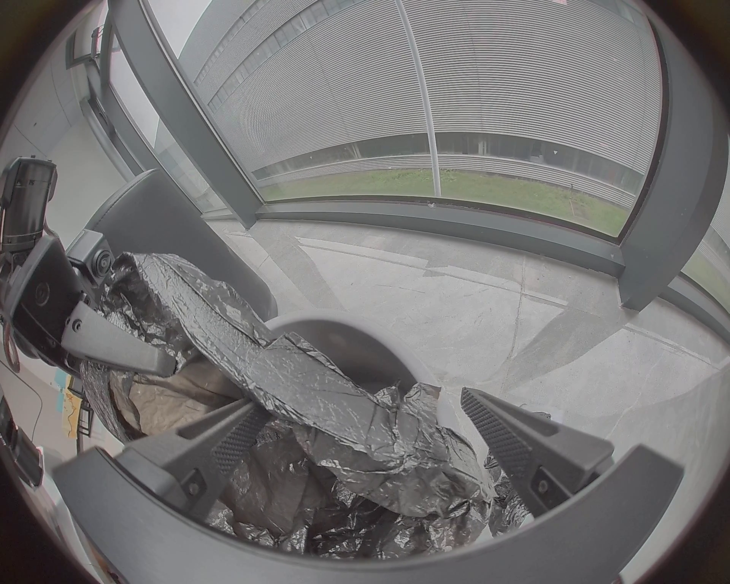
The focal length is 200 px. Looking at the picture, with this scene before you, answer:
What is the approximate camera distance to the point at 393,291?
446 millimetres

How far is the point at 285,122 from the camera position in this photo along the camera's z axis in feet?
1.579

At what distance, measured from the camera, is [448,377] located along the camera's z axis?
0.310 meters

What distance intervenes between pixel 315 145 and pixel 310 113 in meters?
0.105

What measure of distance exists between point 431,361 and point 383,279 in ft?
0.722

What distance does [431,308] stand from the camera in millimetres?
393

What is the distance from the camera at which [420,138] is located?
1.248ft

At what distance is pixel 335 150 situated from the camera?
1.685ft

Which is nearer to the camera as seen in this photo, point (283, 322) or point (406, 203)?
point (283, 322)

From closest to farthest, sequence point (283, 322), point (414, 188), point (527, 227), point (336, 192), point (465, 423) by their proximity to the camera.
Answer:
point (283, 322) → point (465, 423) → point (527, 227) → point (414, 188) → point (336, 192)

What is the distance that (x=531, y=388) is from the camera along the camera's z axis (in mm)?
247

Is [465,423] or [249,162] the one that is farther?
[249,162]

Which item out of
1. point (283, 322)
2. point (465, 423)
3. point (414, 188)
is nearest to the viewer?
point (283, 322)

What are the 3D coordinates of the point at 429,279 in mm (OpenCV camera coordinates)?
(146, -30, 434)

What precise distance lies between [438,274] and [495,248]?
0.163m

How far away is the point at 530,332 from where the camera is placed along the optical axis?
29.6 cm

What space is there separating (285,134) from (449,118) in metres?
0.517

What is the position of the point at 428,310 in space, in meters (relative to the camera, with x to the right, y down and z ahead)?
(0.130, 0.037, 0.392)

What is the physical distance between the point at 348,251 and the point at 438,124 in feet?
1.314

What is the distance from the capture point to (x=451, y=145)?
1.183ft

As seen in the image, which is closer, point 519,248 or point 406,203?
point 519,248

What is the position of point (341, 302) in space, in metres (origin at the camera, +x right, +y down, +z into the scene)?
(-0.054, 0.024, 0.474)

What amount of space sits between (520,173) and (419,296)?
36.6cm
